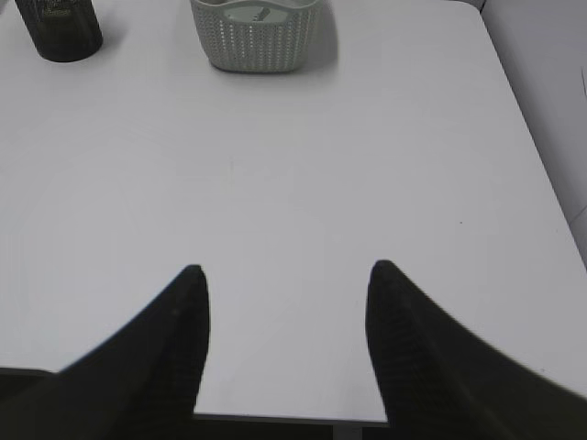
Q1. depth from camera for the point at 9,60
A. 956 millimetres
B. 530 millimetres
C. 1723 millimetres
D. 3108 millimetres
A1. B

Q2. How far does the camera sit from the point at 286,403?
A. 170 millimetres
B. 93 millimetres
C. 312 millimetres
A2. C

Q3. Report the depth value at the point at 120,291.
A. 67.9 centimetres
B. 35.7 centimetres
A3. B

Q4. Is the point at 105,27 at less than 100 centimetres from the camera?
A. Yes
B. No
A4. A

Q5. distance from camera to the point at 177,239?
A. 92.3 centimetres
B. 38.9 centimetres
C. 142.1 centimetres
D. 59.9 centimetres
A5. B

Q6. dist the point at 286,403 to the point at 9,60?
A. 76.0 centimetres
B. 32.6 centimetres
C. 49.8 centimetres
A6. C

